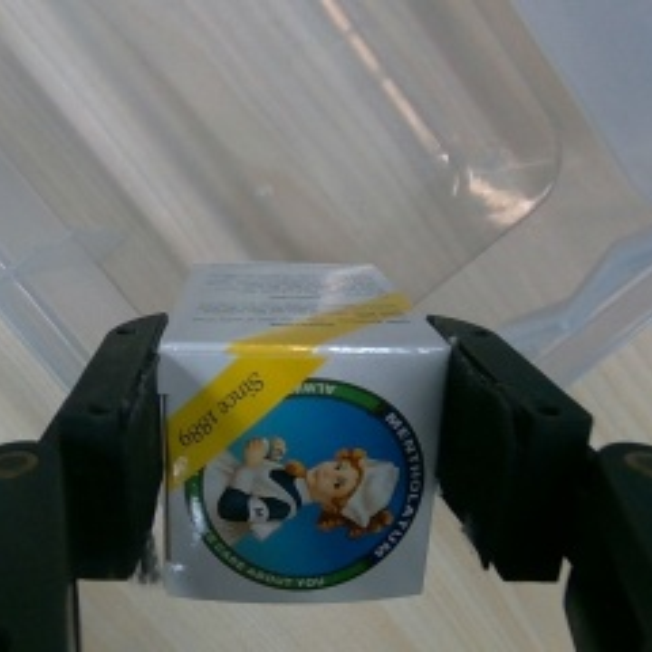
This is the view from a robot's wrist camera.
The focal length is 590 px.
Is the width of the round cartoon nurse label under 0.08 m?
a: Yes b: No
a
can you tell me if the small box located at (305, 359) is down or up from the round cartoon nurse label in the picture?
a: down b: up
b
